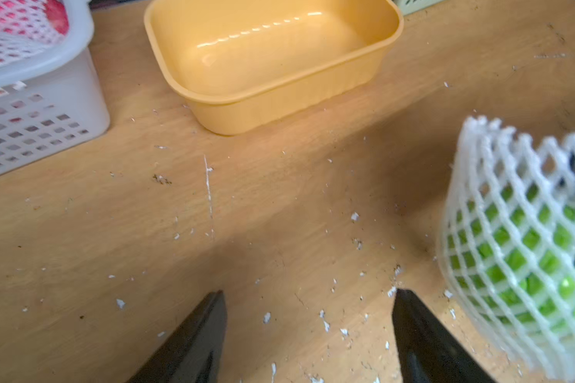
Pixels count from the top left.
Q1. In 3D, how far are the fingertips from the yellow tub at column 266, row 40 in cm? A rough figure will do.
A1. 30 cm.

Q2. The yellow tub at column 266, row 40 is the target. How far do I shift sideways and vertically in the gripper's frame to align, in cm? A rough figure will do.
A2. Left 5 cm, then up 6 cm.

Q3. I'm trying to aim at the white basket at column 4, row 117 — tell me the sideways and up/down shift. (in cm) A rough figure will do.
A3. Left 21 cm, then up 3 cm.

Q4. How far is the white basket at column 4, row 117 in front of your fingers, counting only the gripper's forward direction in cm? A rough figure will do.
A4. 11 cm.

